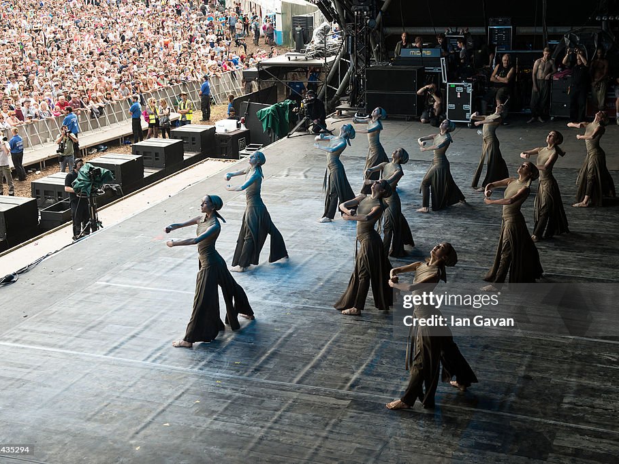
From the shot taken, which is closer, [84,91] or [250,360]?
[250,360]

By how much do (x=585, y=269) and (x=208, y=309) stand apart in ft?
18.1

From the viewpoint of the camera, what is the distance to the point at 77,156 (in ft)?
77.9

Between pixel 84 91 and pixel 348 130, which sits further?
pixel 84 91

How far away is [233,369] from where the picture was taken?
8877 mm

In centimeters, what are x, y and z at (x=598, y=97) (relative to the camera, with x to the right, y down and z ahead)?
(762, -354, 2101)

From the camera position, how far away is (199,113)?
33.0 m

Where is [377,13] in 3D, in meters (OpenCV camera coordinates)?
(2.18, -6.97, 25.63)

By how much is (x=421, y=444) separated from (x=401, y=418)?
0.48 meters

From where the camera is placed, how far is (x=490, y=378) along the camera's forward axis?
846 cm

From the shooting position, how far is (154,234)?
13748 mm

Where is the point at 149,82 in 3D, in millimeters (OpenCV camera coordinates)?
(-6104, -5703, 30778)

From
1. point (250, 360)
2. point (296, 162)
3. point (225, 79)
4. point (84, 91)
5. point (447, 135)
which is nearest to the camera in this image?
point (250, 360)

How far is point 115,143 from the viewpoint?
91.1 ft

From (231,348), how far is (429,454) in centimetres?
307

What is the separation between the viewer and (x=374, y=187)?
982cm

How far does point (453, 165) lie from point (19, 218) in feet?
30.7

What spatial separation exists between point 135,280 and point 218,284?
8.37ft

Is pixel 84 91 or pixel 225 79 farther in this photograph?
pixel 225 79

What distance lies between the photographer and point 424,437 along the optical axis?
24.3 ft

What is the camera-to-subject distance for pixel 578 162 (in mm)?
17189

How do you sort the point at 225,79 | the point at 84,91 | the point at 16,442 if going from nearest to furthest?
the point at 16,442, the point at 84,91, the point at 225,79

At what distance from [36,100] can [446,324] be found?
21.3m
